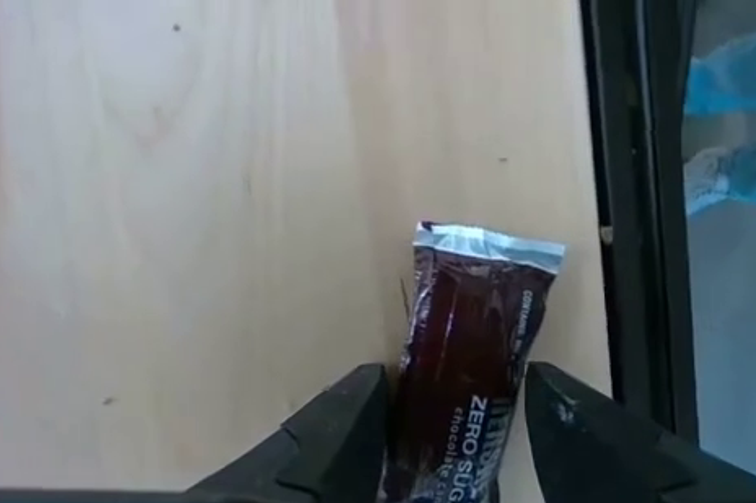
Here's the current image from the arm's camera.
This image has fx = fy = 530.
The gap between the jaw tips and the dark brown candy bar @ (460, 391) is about 1.5 centimeters.
